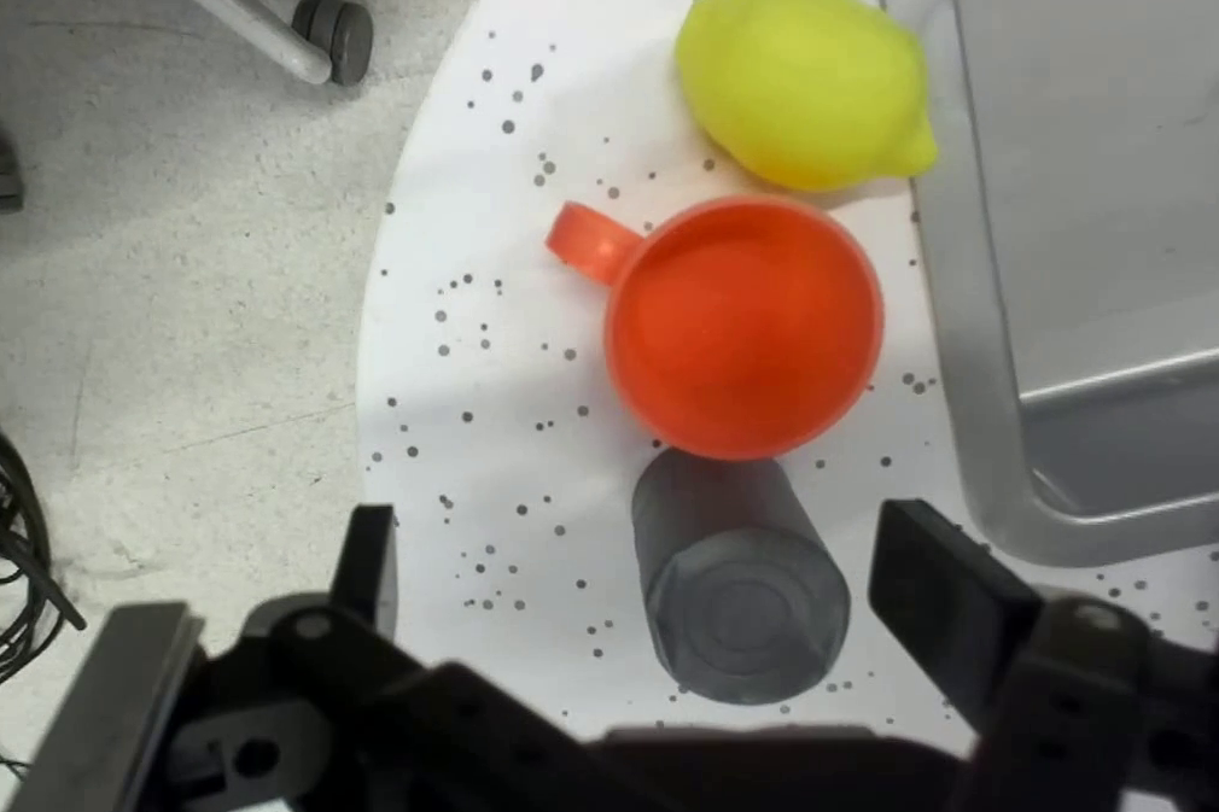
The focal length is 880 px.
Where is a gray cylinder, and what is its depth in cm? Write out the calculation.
Position in the image: (745, 589)
Opposite edges: (642, 589), (829, 558)
Apparent size = √((829 − 642)² + (589 − 558)²) = 190 px
Real size ≈ 3.8 cm
Depth = focal length × real size / apparent size = 880 × 3.8 / 190 = 17.6 cm
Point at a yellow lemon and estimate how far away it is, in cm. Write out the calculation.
Position in the image: (798, 68)
Opposite edges: (684, 95), (926, 95)
Apparent size = 926 − 684 = 242 px
Real size ≈ 4.9 cm
Depth = focal length × real size / apparent size = 880 × 4.9 / 242 = 17.8 cm
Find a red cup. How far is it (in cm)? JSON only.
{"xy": [745, 305], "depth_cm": 22.3}
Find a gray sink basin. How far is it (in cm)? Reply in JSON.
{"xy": [1094, 185], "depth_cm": 26.4}
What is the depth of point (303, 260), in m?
0.803
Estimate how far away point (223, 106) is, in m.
0.772
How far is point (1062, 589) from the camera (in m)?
0.235
